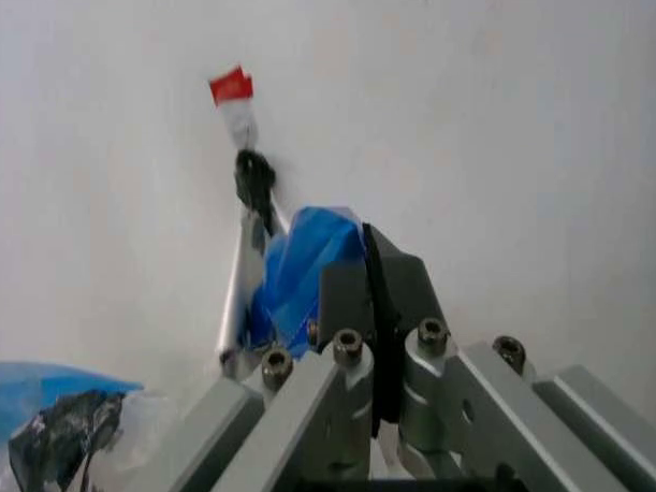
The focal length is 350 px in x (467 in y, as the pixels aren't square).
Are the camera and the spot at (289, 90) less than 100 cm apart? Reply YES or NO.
YES

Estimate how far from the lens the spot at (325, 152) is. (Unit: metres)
~0.470 m

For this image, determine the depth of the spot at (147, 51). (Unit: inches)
~18.7 in

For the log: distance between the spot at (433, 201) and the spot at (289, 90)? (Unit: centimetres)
~22.0 cm

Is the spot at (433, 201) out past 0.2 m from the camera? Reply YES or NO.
YES

